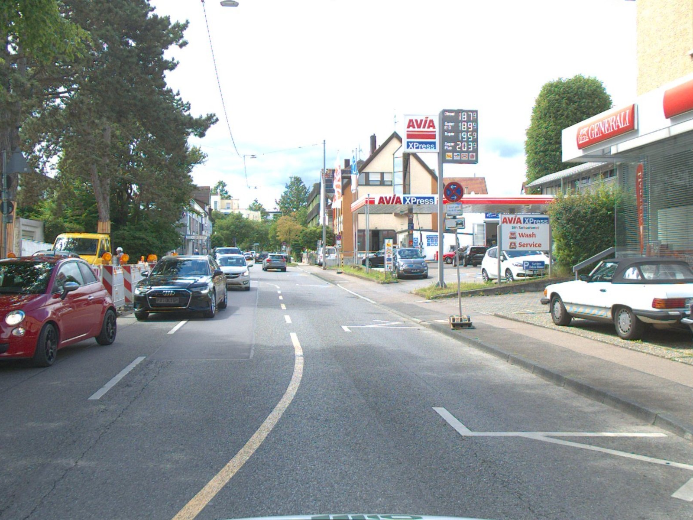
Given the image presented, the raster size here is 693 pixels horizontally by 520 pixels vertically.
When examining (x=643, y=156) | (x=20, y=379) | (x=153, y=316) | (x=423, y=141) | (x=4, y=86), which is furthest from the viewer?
(x=423, y=141)

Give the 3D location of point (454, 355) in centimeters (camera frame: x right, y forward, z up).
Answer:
(170, 1102, -144)

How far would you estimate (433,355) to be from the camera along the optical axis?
11034mm

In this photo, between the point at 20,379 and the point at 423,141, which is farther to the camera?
the point at 423,141

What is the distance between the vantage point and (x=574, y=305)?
13.6m

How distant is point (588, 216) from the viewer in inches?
974

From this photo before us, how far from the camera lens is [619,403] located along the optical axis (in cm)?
752

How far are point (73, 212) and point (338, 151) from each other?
992 inches

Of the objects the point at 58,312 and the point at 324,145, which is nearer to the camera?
the point at 58,312

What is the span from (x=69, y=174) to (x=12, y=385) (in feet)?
132

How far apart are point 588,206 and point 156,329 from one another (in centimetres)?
1679

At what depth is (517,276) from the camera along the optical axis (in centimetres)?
2593

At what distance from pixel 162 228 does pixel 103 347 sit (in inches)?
1690

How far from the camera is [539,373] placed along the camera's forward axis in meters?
9.57

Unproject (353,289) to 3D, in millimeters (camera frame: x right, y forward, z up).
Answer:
(309, 31047, -1250)

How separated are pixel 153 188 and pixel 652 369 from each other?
37718 mm

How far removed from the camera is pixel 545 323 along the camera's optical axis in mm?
14468

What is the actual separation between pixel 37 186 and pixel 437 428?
136 feet

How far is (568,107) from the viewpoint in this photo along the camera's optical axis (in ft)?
236

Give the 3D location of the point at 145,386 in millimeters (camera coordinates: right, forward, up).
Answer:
(-2272, 7859, -1366)

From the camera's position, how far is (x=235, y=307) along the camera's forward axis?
19.4 meters

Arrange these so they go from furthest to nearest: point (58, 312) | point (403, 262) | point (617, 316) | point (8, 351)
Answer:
point (403, 262) > point (617, 316) > point (58, 312) > point (8, 351)
